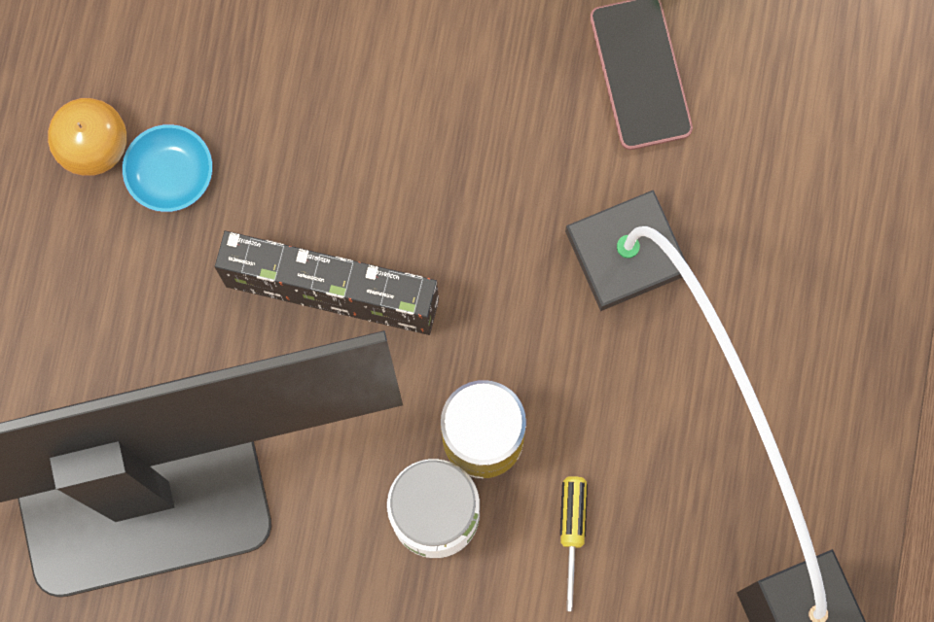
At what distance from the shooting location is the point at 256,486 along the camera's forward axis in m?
1.908

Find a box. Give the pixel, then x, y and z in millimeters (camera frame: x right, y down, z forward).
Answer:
(327, 283), at (-124, -25, 1863)

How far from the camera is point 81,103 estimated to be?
6.330 ft

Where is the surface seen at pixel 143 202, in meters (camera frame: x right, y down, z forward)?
(-0.301, -0.101, 1.949)

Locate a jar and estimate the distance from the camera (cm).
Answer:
(434,508), 180.9 cm

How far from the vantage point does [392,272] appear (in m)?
1.865

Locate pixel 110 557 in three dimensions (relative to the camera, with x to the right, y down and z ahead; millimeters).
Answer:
(-322, 223, 1896)

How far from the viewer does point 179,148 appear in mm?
1976

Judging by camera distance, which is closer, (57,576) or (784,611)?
(784,611)

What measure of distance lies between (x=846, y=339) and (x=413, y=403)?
40.5 cm

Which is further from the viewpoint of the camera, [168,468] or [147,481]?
[168,468]

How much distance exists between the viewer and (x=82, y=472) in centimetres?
164.0

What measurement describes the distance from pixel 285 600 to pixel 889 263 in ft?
2.095

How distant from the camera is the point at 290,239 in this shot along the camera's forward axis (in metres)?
1.963

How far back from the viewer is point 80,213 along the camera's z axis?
1.969 metres

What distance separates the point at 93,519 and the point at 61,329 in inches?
7.14

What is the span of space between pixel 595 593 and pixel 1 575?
539mm

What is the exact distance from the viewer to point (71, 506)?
1.905m
